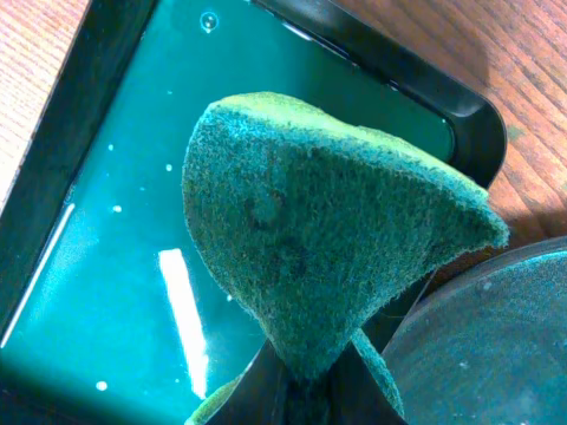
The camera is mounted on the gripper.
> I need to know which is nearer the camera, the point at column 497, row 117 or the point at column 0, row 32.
The point at column 497, row 117.
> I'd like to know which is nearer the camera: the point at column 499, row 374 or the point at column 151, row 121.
The point at column 151, row 121.
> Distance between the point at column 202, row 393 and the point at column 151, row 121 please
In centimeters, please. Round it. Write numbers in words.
Seventeen centimetres.
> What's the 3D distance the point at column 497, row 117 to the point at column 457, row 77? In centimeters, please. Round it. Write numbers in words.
Five centimetres.
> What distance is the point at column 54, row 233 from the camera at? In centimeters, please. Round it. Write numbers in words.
Twenty-two centimetres.
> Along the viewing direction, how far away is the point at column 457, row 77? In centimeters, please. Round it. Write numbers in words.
Twenty-one centimetres.
